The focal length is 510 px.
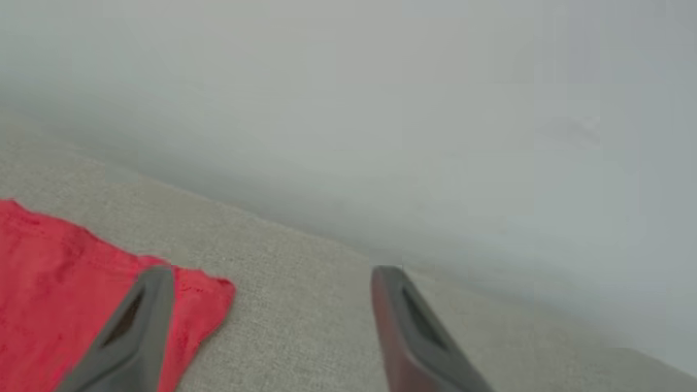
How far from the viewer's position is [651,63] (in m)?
0.370

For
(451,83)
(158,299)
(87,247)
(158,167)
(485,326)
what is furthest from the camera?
(158,167)

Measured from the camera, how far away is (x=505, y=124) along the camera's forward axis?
1.390 feet

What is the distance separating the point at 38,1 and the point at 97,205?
23.6cm

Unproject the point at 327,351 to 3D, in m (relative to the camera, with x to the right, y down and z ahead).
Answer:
(-0.013, 0.094, 0.300)

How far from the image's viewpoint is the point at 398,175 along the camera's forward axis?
482mm

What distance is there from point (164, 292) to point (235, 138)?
0.413 m

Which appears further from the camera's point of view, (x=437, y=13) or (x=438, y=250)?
(x=438, y=250)

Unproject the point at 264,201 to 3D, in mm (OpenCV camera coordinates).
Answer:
(-91, 5, 540)

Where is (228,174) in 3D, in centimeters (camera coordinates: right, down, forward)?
(-12.8, -2.4, 52.7)

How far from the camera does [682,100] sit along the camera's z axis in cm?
38.1

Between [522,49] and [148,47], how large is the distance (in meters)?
0.307

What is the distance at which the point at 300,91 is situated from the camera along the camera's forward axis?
44.4cm

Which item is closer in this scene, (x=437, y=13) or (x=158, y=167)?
(x=437, y=13)

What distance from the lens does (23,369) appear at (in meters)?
0.237

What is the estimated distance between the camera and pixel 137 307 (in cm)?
8.7

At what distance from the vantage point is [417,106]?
1.412 ft

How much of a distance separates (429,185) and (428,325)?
395mm

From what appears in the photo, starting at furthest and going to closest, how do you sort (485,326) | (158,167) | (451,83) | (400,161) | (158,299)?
(158,167), (400,161), (451,83), (485,326), (158,299)

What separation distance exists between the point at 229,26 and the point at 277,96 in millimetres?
71

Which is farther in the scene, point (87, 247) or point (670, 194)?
point (670, 194)

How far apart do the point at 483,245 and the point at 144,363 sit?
465mm

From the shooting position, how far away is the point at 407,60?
0.407m
